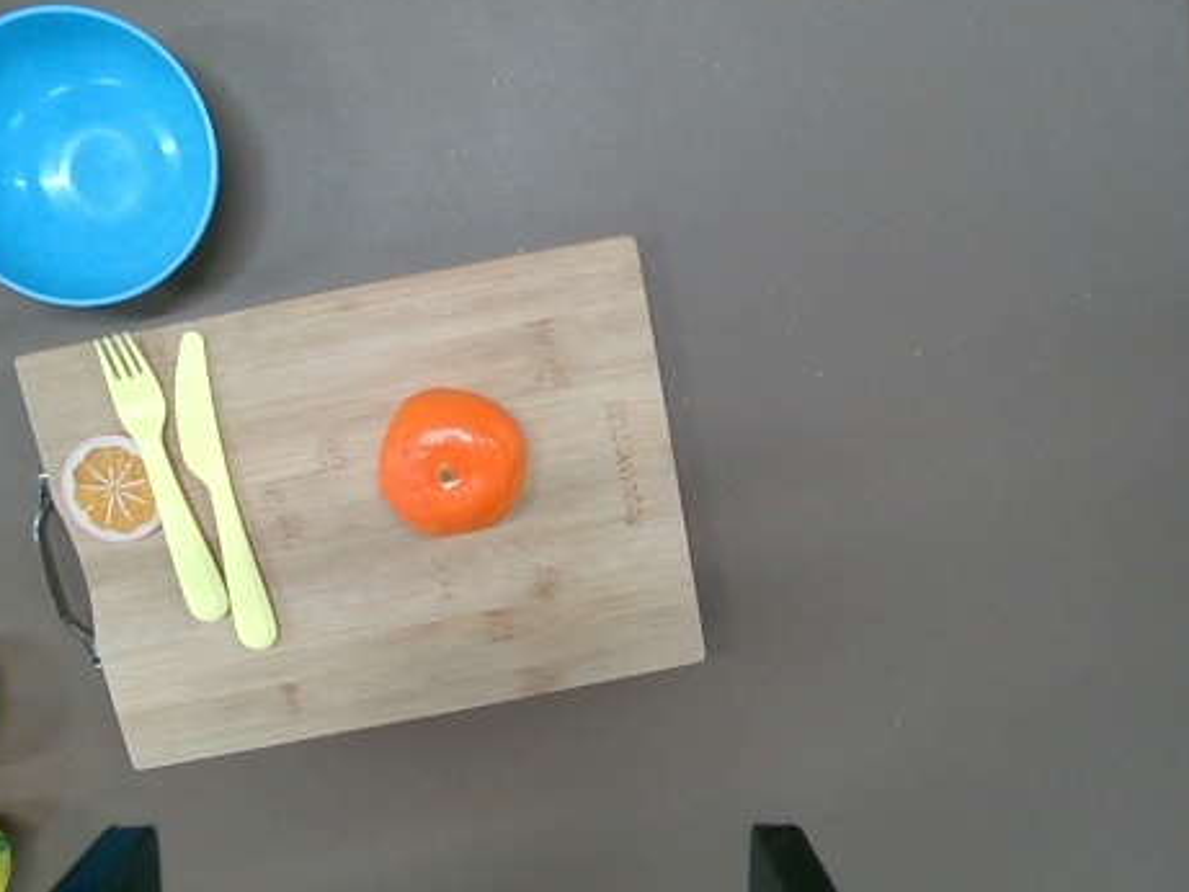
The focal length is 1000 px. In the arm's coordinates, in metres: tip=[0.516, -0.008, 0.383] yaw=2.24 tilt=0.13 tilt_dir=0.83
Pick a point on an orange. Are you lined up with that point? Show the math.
Orange: pixel (455, 462)
Where the gripper would land: (485, 455)
Offset right in the image ≈ -0.014 m
Offset up in the image ≈ -0.002 m
Image right, in the arm's axes = (cos(yaw), sin(yaw)) = (cos(2.24), sin(2.24)) = (-0.620, 0.784)
Image up, in the arm's axes = (-sin(yaw), cos(yaw)) = (-0.784, -0.620)
Move = offset right · image right + offset up · image up = -0.014 · (-0.620, 0.784) + (-0.002) · (-0.784, -0.620) = (0.010, -0.010) m
Target = tip + move = (0.516, -0.008) + (0.010, -0.010) = (0.526, -0.018) m
Length of the move = √(0.010² + (-0.010)²) = 0.014 m
Lined up (within 0.02 m)? 0.014 < 0.02, so yes
